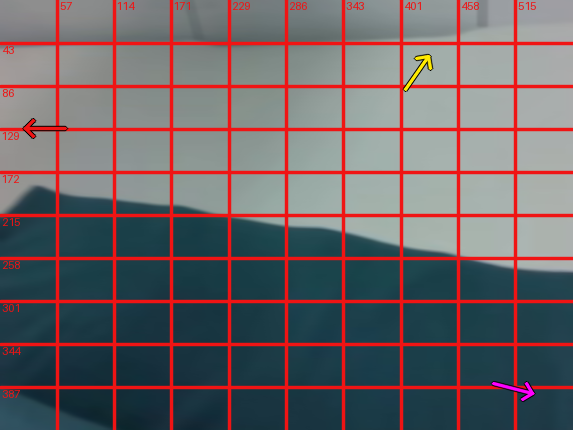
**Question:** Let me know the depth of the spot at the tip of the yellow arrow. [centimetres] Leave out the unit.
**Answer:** 77.4

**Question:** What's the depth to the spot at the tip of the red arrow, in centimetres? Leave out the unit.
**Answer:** 81.5

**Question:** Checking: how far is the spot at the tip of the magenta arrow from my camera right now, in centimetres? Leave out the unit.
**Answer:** 39.1

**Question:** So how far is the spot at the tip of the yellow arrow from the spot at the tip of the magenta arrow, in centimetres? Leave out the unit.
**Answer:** 48.1

